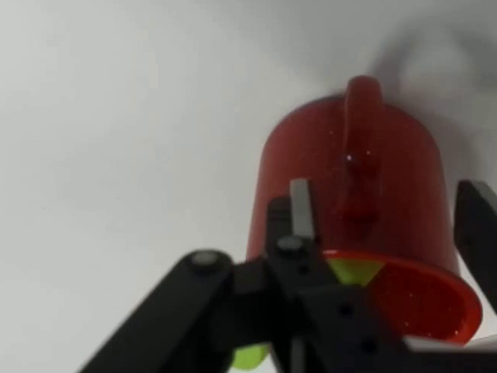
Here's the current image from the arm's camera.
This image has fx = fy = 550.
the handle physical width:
13 mm.
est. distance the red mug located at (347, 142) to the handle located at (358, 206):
23 mm.
